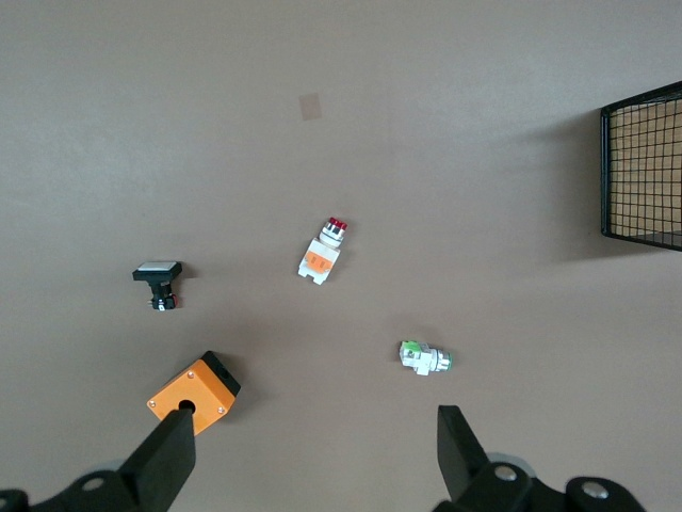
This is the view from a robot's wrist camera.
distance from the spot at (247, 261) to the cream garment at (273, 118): no cream garment visible
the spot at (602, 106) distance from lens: 49.2 centimetres
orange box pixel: (193, 393)
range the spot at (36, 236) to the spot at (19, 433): 29.4 centimetres
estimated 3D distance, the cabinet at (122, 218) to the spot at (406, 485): not in the image
